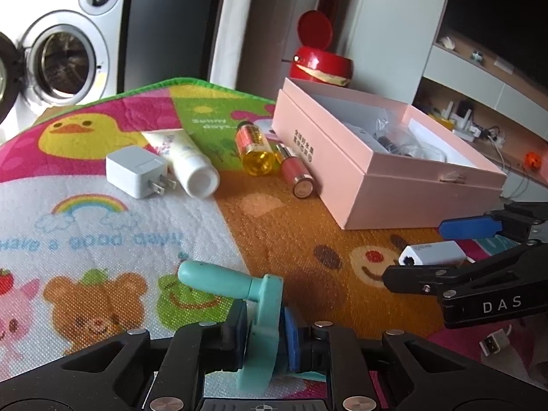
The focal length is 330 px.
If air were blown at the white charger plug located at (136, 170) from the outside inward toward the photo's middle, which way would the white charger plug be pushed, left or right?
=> right
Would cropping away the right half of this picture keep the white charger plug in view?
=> yes
